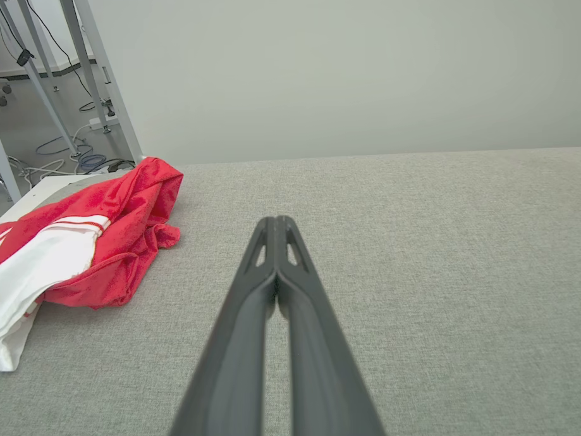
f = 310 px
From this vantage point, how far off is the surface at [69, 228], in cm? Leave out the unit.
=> 24.5
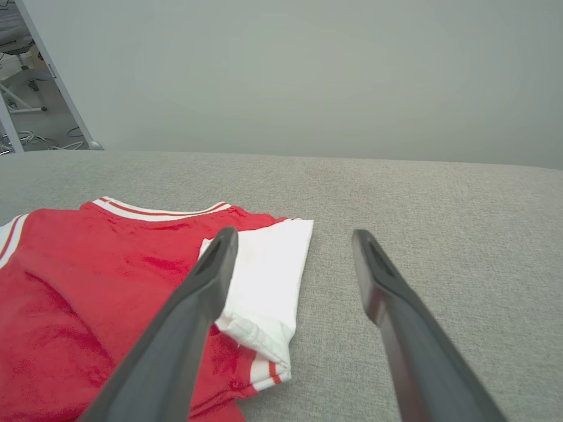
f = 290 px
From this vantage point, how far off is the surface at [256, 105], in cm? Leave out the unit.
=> 61.3
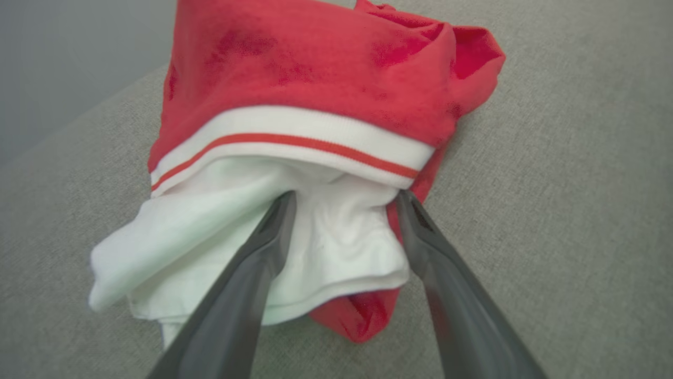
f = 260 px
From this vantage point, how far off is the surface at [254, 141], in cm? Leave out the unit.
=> 9.0
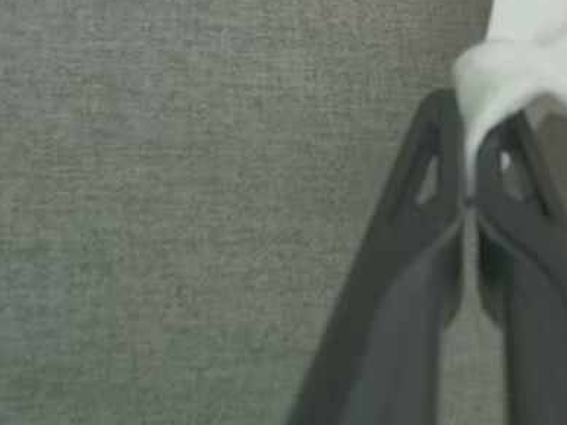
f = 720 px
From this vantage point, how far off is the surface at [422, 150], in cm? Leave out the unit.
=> 9.2
